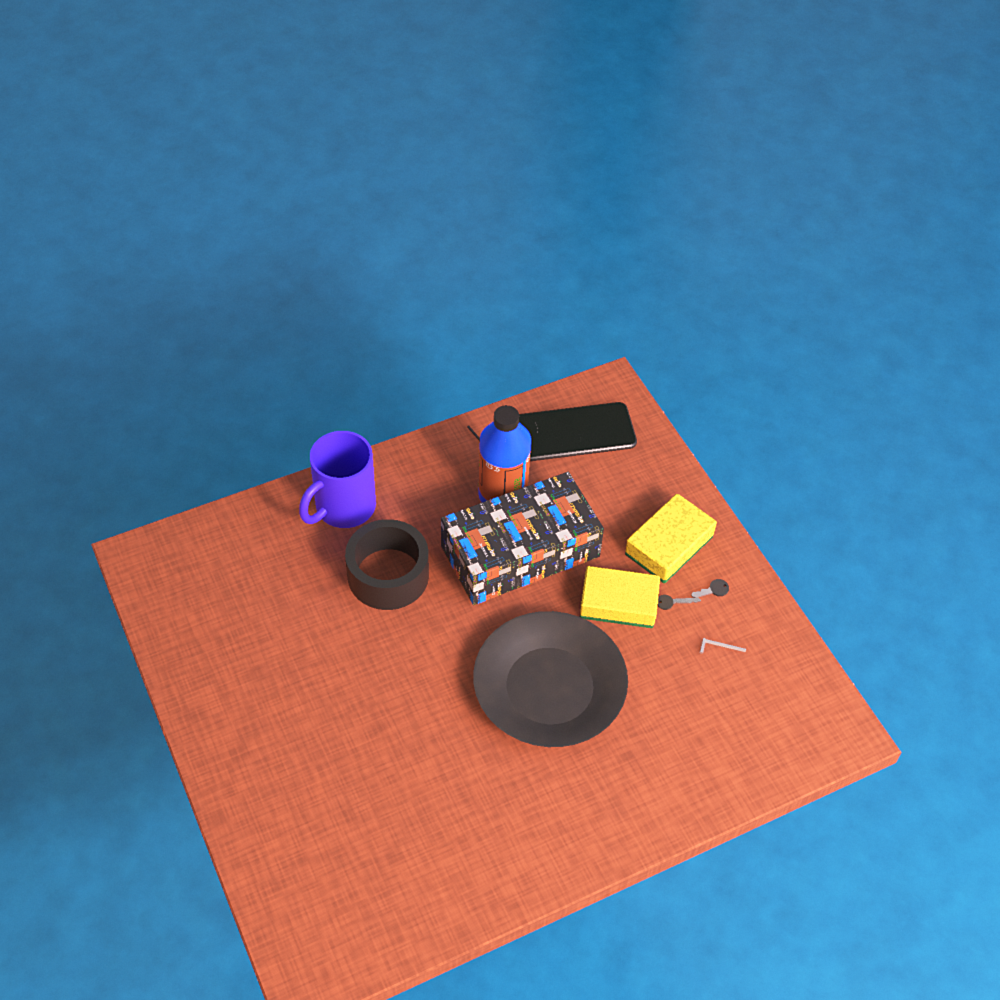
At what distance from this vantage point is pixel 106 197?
320.8 cm

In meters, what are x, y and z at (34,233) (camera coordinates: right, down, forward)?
(-0.994, -0.569, 3.137)

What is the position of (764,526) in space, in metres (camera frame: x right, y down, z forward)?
(0.492, 0.049, 2.731)

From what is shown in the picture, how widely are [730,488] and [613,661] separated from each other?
115.8 centimetres

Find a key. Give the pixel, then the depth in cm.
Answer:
(670, 601), 175.2 cm

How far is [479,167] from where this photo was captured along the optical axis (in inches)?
129.83

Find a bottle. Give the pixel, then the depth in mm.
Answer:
(503,455), 1738 mm

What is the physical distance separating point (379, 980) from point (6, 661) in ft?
4.220

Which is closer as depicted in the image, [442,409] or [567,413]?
[567,413]

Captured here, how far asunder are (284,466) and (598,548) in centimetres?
114.8

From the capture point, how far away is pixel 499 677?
1.679 m

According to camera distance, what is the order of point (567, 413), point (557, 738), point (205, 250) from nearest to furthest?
point (557, 738)
point (567, 413)
point (205, 250)

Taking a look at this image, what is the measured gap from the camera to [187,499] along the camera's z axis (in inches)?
107.61

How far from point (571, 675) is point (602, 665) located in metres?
0.037

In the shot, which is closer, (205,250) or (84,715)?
(84,715)

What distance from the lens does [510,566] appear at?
1.713 meters

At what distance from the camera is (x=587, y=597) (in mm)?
1720

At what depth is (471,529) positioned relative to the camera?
1.735 metres

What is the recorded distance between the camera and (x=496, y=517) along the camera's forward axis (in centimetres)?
174.6
